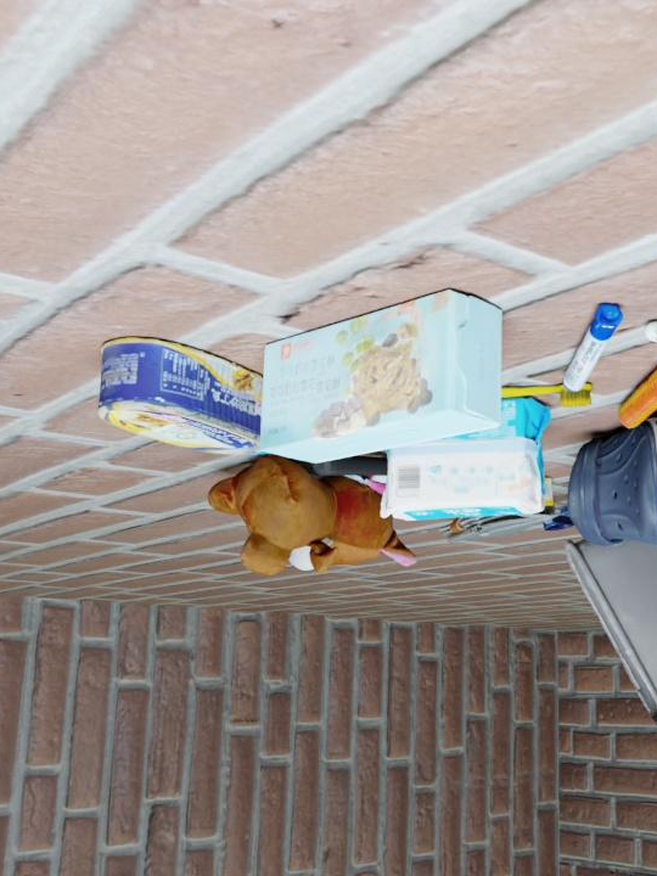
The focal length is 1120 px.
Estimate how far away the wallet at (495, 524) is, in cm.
134.5
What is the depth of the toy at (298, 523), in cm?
112.8
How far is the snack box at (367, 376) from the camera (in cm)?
70.0
